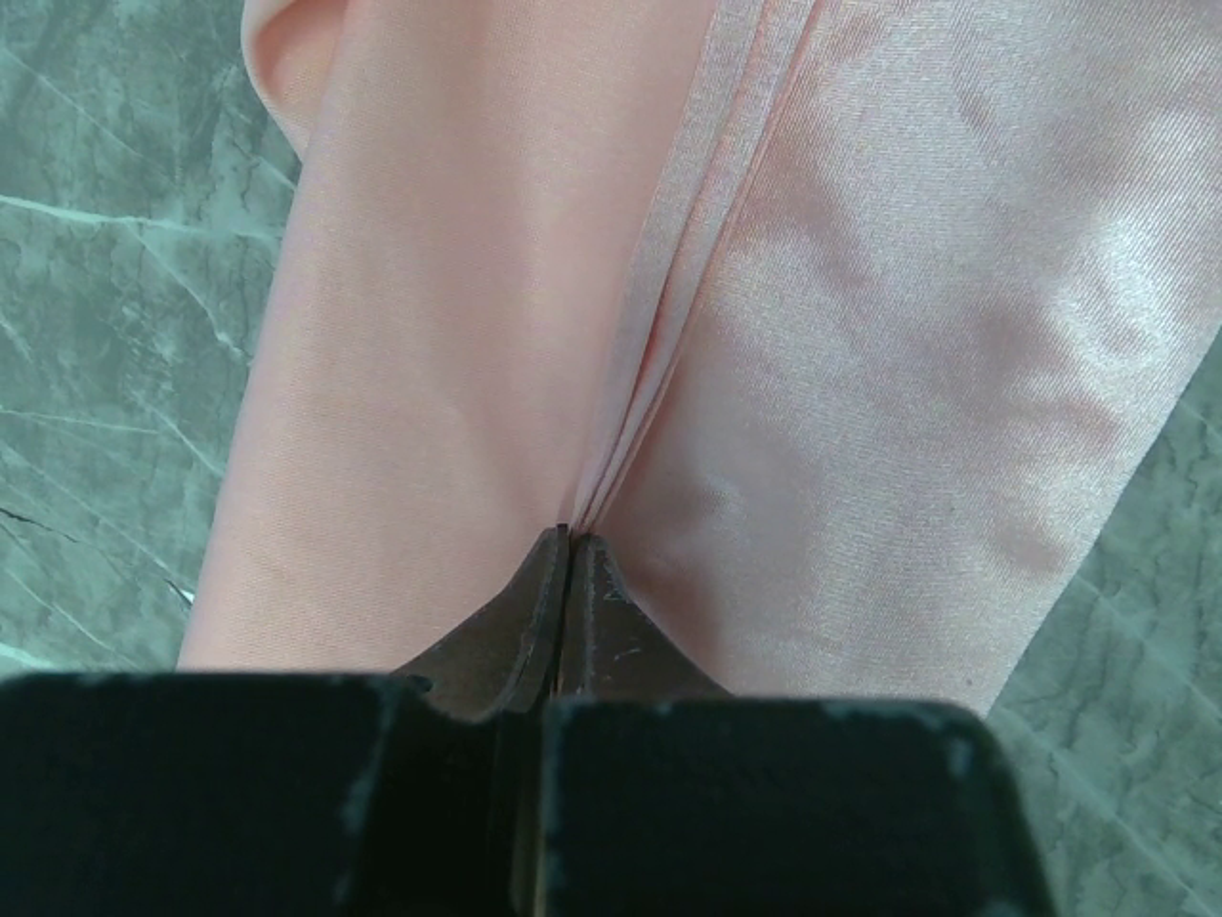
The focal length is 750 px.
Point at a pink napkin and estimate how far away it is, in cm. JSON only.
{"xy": [812, 300], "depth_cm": 13.4}
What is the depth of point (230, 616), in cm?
15.4
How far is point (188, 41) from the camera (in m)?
0.149
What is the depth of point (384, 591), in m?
0.151
